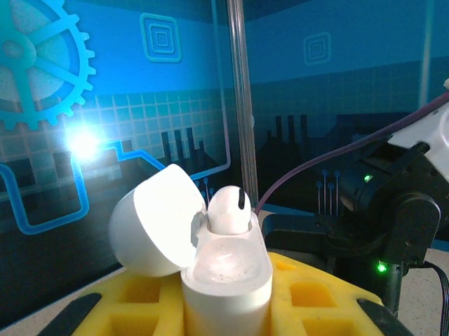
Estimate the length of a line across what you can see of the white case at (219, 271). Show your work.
Physical size ≈ 4.1 cm
Edges: (138, 186), (265, 320)
Apparent size = sqrt((265 - 138)^2 + (320 - 186)^2) = 185 px
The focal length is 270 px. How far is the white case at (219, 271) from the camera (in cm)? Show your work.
Depth = focal length * physical size / apparent size = 270 * 4.1 / 185 = 6.0 cm
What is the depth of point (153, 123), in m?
0.712
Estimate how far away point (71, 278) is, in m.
0.593
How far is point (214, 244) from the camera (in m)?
0.069
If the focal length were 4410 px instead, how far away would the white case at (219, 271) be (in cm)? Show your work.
Depth = focal length * physical size / apparent size = 4410 * 4.1 / 185 = 97.7 cm
